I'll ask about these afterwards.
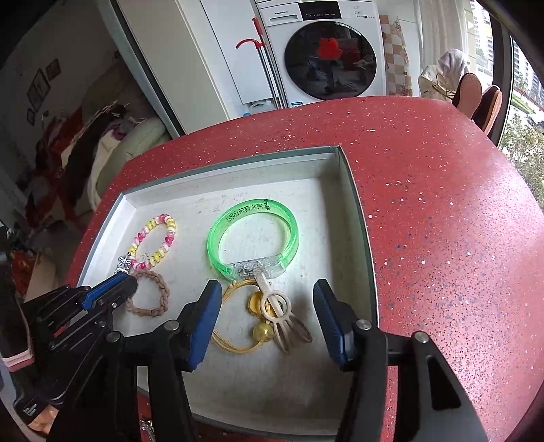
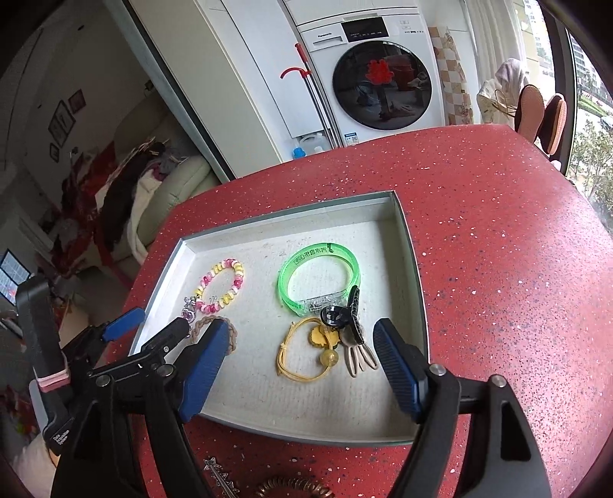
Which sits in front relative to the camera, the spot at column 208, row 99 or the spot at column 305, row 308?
The spot at column 305, row 308
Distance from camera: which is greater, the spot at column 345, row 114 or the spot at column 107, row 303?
The spot at column 107, row 303
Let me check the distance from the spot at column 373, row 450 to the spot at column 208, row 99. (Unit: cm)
113.2 centimetres
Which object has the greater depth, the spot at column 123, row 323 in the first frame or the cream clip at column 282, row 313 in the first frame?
The spot at column 123, row 323 in the first frame
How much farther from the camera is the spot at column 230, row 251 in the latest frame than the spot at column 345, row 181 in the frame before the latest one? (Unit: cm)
13.8 centimetres
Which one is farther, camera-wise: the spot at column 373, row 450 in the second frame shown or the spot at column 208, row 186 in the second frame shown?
The spot at column 208, row 186 in the second frame shown
